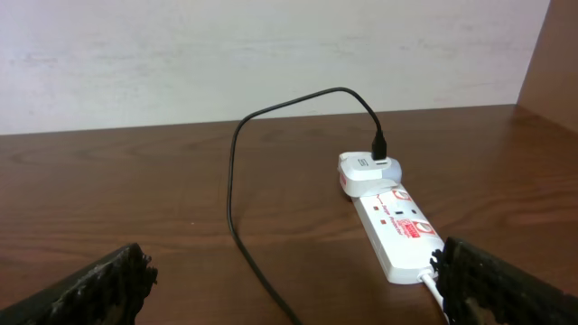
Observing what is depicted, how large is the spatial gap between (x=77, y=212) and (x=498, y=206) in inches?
20.90

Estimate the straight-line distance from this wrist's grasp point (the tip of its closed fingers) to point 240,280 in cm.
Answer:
20.5

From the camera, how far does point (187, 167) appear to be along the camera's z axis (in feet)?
1.509

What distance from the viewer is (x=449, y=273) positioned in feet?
0.299

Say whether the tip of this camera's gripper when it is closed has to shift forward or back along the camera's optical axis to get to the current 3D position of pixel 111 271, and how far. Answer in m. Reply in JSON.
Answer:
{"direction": "back", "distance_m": 0.017}

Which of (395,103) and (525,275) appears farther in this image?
(395,103)

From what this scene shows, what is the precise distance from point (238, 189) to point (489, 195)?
330 millimetres

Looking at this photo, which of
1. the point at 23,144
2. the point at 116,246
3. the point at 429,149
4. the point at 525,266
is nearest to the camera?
the point at 525,266

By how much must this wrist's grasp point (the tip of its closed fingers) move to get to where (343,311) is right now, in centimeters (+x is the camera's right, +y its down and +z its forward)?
(4.9, 9.2, 15.2)

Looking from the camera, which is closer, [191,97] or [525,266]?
[525,266]

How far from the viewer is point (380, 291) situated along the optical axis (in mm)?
261

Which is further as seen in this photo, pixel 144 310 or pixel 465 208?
pixel 465 208

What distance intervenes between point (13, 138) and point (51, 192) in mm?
273

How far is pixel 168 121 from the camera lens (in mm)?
600

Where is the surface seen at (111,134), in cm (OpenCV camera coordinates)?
(-34.4, -5.2, 57.2)

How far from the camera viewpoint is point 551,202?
359 mm

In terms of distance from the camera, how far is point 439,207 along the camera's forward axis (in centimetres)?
35.8

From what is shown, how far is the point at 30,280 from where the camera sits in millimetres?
290

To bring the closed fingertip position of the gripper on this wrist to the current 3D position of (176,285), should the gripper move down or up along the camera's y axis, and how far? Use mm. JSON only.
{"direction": "down", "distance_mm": 83}

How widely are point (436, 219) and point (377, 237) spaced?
9.9 centimetres

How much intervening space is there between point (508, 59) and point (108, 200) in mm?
769

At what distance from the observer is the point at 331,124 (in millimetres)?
575

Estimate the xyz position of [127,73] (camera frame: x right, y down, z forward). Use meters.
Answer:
(-0.297, -0.164, 0.546)

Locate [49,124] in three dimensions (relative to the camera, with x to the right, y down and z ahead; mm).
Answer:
(-479, -75, 585)

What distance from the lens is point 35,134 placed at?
586 millimetres

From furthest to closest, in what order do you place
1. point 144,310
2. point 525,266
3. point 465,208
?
point 465,208
point 525,266
point 144,310
